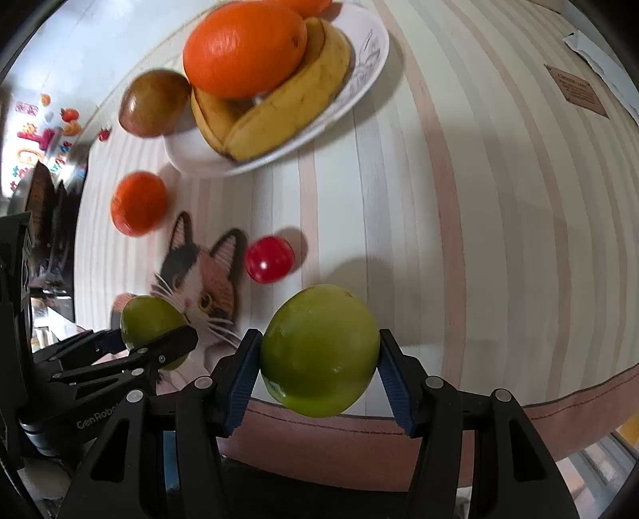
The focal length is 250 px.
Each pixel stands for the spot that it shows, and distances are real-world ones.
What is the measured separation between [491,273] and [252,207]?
0.161 m

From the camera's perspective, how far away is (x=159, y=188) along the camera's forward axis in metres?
0.183

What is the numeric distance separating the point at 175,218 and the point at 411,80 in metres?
0.231

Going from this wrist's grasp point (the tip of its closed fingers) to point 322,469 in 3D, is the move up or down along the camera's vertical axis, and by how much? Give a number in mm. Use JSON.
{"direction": "down", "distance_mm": 113}

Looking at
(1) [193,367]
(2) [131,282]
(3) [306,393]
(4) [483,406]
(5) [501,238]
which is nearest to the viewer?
(4) [483,406]

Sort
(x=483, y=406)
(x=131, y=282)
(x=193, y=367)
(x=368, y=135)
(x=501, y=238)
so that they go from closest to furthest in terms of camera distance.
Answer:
(x=483, y=406) → (x=501, y=238) → (x=368, y=135) → (x=193, y=367) → (x=131, y=282)

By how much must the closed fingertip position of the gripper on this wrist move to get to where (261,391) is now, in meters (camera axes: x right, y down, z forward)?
(-0.041, 0.050, 0.030)

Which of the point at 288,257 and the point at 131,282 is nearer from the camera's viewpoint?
the point at 288,257

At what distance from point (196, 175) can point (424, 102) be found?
16.6cm

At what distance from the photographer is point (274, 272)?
138 millimetres

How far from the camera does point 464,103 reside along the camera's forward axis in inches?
4.65

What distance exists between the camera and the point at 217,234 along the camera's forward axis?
17.8cm

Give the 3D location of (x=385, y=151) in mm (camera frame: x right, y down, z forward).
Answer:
(42, -75, 137)

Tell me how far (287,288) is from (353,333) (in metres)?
0.073

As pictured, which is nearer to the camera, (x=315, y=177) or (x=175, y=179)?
(x=315, y=177)

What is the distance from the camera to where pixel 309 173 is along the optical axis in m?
0.154

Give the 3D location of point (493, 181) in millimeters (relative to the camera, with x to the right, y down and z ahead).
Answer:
(106, -54, 114)

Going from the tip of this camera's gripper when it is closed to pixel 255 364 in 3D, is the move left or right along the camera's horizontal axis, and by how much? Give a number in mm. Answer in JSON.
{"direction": "left", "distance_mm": 28}

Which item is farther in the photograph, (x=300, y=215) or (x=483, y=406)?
(x=300, y=215)

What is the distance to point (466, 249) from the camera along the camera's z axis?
0.120m

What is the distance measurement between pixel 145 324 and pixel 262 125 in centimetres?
14.7

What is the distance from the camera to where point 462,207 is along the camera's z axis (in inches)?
4.77

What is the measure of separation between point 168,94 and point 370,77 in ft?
0.488

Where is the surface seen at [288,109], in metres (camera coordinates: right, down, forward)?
(-0.017, -0.096, 0.124)

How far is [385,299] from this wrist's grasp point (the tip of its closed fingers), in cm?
4.3

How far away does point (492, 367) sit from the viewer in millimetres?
110

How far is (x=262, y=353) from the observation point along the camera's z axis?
3.89 inches
